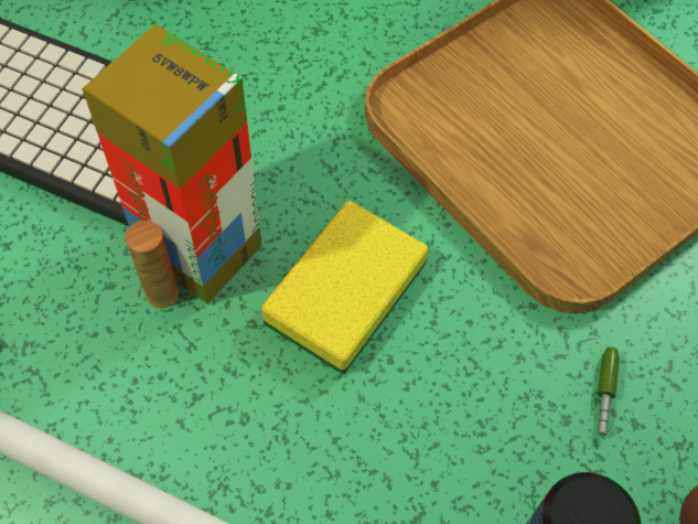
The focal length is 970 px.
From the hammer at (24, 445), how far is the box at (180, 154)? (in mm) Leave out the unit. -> 230
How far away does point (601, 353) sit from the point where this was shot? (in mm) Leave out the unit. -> 709
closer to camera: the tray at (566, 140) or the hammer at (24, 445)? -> hammer
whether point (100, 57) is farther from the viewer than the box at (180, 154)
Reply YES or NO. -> YES.
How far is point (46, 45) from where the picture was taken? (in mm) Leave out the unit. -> 823
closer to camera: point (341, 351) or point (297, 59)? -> point (341, 351)
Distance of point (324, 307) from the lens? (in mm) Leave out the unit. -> 693
